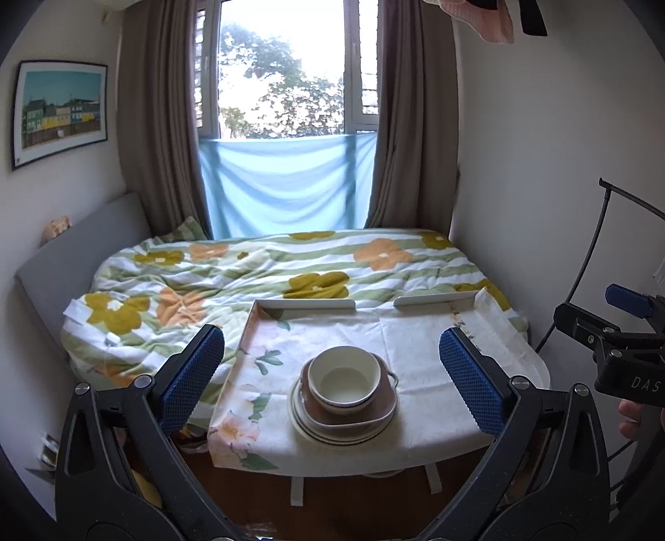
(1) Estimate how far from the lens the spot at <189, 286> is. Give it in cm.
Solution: 97.6 centimeters
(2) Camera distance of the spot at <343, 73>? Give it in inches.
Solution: 58.3 inches
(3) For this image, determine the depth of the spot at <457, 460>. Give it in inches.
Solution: 11.9 inches
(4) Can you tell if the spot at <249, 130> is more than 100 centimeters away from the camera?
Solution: yes
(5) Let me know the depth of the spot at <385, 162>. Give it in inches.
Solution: 60.1 inches
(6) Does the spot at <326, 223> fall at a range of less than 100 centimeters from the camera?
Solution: no
